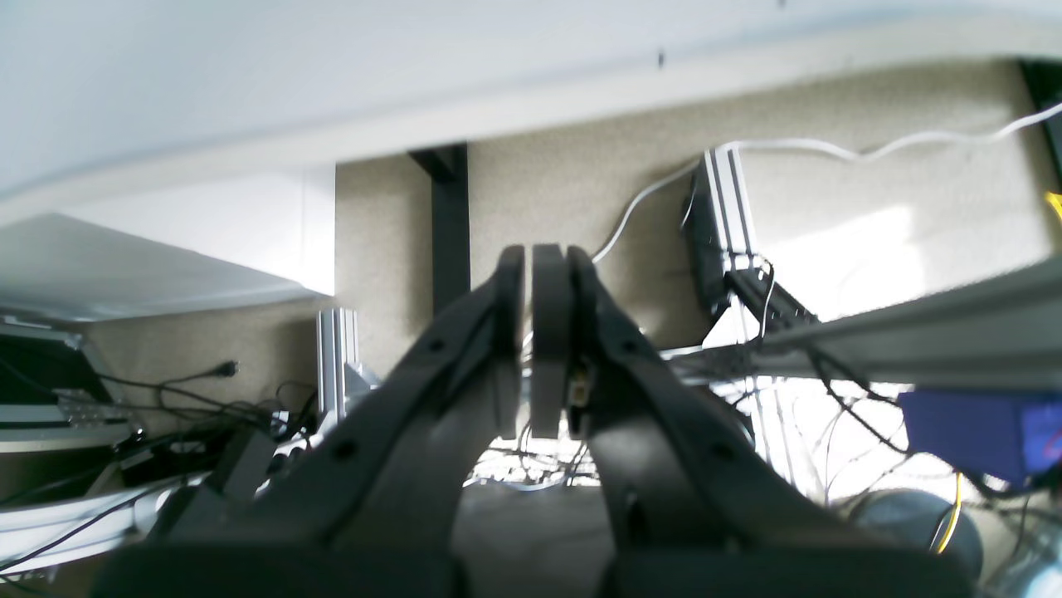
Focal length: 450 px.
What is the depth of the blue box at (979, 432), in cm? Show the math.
Actual size ≈ 4.4 cm
Edge pixels: (978, 473), (981, 391)
Size in the image = √((981 − 978)² + (473 − 391)²) = 82 px
Distance = focal length × actual size ÷ size in the image = 450 × 4.4 ÷ 82 = 24.1 cm
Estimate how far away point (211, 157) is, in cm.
17.2
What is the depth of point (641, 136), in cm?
92.3
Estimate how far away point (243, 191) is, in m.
0.796
